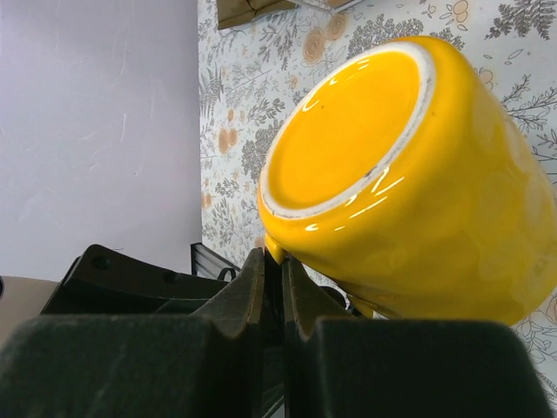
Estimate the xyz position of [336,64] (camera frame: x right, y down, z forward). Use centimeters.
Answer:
(6.3, -16.3, 37.5)

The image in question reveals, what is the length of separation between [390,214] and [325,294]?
2.8 cm

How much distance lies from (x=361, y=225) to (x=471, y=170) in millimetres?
30

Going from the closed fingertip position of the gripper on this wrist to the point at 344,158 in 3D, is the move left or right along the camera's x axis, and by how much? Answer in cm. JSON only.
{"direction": "right", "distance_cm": 2.1}

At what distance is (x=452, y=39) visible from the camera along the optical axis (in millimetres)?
266

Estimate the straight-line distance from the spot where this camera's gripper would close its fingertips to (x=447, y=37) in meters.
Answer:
0.241

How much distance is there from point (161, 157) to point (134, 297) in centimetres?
63.6

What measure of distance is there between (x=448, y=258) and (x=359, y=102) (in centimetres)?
5.5

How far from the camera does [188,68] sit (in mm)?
736

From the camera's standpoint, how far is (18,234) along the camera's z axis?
0.619m

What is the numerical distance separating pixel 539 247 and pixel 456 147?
0.053 m

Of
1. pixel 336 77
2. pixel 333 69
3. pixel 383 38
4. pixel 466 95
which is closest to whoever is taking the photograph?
pixel 466 95

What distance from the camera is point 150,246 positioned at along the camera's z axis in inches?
29.71

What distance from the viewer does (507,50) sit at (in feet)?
0.772

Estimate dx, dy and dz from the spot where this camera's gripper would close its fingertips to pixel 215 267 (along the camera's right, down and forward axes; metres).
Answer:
(-0.131, 0.096, 0.567)

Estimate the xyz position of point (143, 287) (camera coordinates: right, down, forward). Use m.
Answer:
(-0.061, 0.034, 0.153)

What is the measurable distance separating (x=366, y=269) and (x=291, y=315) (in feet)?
0.101

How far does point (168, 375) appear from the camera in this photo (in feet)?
0.101

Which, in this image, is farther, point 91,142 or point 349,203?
point 91,142

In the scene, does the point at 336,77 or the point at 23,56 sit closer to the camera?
the point at 336,77

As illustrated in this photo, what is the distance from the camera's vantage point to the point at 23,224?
0.620m

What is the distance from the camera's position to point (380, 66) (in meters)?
0.108

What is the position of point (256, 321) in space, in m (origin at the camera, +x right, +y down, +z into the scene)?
(-0.005, 0.024, 0.074)

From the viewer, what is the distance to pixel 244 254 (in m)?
0.598

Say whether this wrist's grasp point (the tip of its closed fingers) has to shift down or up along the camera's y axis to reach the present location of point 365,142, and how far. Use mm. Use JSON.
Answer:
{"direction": "up", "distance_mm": 40}

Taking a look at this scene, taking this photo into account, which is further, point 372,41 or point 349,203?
point 372,41

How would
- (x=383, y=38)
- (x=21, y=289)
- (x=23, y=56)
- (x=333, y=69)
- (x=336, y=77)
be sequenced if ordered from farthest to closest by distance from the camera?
(x=23, y=56), (x=333, y=69), (x=383, y=38), (x=21, y=289), (x=336, y=77)
